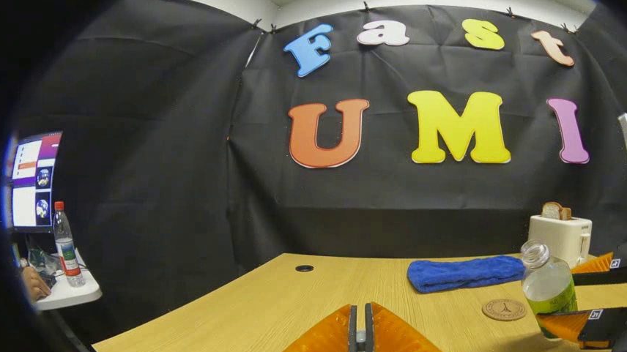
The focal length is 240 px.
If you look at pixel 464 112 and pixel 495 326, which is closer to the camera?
pixel 495 326

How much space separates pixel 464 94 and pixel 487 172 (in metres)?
0.328

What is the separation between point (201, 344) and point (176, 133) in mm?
786

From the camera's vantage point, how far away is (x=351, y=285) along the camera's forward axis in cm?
48.1

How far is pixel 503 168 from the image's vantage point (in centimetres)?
55.6

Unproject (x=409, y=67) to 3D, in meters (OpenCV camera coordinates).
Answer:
(0.327, -0.480, 0.744)

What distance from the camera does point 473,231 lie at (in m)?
0.571

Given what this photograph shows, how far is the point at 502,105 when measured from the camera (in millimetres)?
583

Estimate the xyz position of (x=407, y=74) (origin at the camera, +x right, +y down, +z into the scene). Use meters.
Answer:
(0.319, -0.443, 0.743)

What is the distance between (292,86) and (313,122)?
238mm

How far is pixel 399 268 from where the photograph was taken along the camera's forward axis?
1.842ft

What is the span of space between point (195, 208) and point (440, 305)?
843 millimetres

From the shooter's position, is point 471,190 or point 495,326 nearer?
point 495,326

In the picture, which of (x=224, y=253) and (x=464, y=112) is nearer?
(x=464, y=112)

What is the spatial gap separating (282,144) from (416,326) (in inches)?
30.69

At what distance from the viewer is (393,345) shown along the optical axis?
0.075m

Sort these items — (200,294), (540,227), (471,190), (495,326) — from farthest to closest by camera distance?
1. (200,294)
2. (471,190)
3. (540,227)
4. (495,326)

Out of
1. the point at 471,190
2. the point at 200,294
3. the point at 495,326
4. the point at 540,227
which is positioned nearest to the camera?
the point at 495,326

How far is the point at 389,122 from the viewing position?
73.6 centimetres

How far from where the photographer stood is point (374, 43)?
2.672ft

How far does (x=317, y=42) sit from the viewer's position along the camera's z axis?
93.0cm

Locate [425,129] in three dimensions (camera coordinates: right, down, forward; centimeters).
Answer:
(35.2, -18.5, 68.6)

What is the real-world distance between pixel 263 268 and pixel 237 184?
41.0cm
